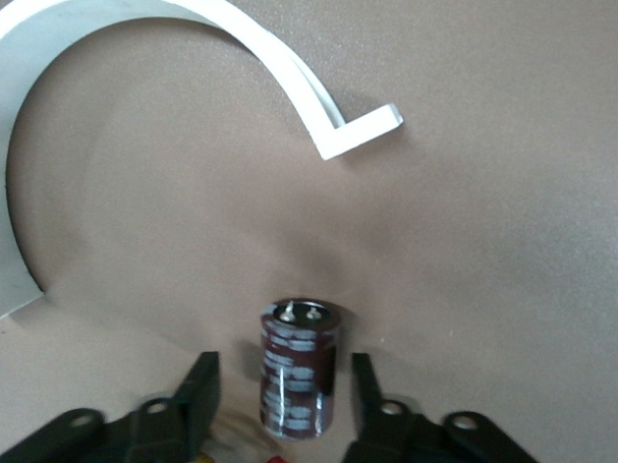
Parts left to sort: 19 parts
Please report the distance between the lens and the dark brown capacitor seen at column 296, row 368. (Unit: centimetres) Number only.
14
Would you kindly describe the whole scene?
A dark brown cylindrical capacitor with pale printed markings is near two black gripper fingers at the bottom of the view. A curved white piece with a bent end is at the upper left. Both are against a plain, greyish-beige surface.
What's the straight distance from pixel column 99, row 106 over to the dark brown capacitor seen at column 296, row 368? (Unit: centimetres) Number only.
13
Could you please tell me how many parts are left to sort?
19 parts.
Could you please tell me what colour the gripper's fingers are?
The gripper's fingers are black.
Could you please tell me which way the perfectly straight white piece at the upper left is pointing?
It's actually curved, not straight.
